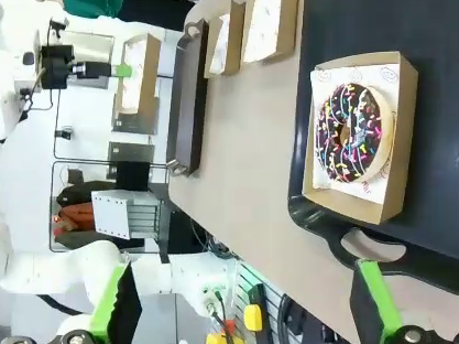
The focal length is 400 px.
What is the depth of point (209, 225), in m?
0.846
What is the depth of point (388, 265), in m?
0.316
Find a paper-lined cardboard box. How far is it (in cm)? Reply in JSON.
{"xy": [220, 63], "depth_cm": 80.1}
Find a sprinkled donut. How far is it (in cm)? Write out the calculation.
Position in the image: (356, 119)
Edge pixels: (354, 84), (354, 181)
Apparent size = 181 - 84 = 97 px
Actual size ~ 8.9 cm
Depth = focal length * actual size / apparent size = 400 * 8.9 / 97 = 36.7 cm
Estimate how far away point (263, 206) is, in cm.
61.2
